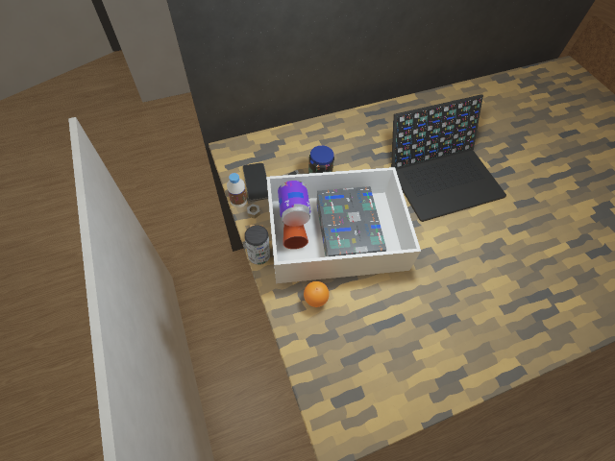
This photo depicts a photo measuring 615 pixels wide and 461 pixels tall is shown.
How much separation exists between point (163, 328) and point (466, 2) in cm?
161.7

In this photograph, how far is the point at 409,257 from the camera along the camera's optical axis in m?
1.103

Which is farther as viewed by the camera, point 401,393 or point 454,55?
point 454,55

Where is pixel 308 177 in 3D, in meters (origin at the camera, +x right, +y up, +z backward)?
(0.004, 0.163, -1.206)

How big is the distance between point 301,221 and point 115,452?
2.247 ft

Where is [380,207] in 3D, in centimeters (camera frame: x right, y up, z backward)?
(23.8, 7.4, -129.1)

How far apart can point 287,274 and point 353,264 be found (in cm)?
18.4

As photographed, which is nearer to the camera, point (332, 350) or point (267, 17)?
point (332, 350)

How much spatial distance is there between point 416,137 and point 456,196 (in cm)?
23.8

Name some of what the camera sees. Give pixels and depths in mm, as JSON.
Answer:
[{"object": "bottle", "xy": [236, 191], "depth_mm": 1204}, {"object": "phone", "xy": [256, 181], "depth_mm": 1323}, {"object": "jar", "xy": [321, 159], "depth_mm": 1237}, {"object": "laptop", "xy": [441, 158], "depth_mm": 1402}]

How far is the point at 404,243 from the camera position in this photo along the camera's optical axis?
1.180 meters

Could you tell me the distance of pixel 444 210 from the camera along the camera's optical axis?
1.283 metres

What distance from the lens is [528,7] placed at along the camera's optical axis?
152.3cm

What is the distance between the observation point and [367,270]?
1139mm

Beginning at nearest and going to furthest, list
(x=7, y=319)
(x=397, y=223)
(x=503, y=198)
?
(x=397, y=223)
(x=503, y=198)
(x=7, y=319)

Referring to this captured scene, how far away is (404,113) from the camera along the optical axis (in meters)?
1.252

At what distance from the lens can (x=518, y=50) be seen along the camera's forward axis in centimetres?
170.7

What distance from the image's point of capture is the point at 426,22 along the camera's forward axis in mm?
1404
